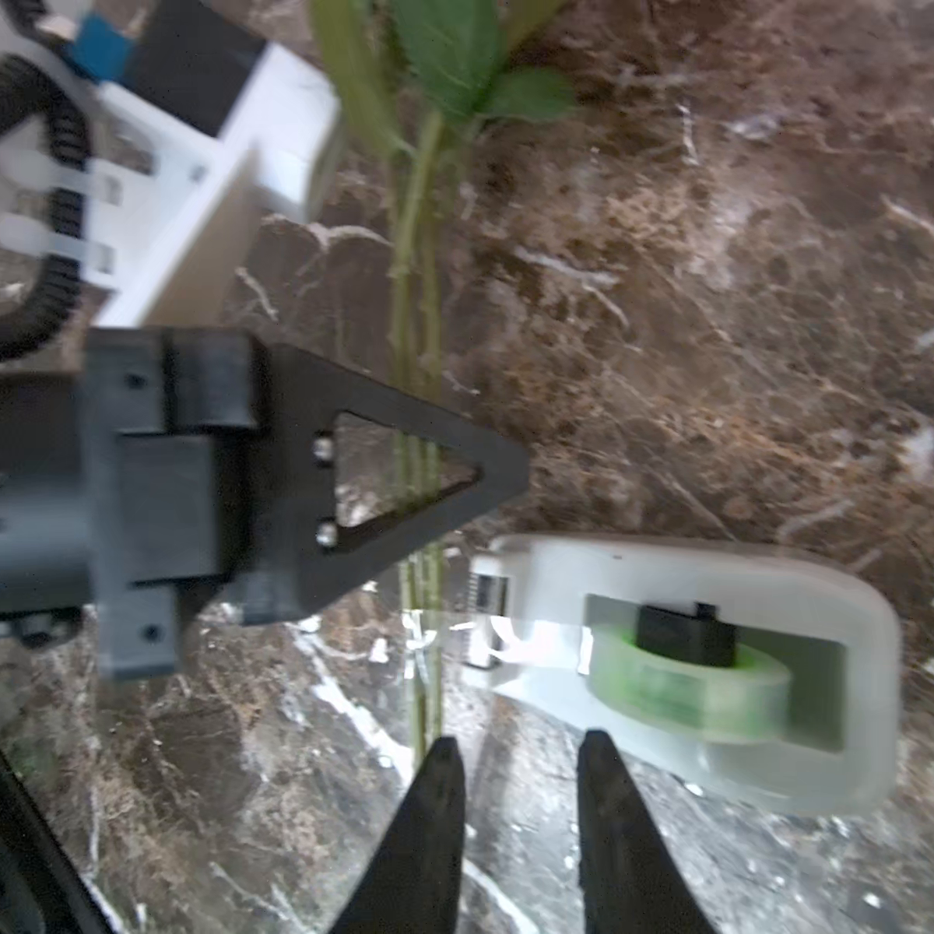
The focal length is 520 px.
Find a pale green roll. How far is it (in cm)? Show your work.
Pixel: (717, 705)
Endpoints: (588, 673), (788, 702)
Apparent size = sqrt((788 - 588)**2 + (702 - 673)**2) = 202 px
Actual size ~ 4.6 cm
Distance from the camera = focal length * actual size / apparent size = 520 * 4.6 / 202 = 11.8 cm
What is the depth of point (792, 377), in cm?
17.4
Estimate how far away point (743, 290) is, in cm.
18.4
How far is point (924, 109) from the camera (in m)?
0.170
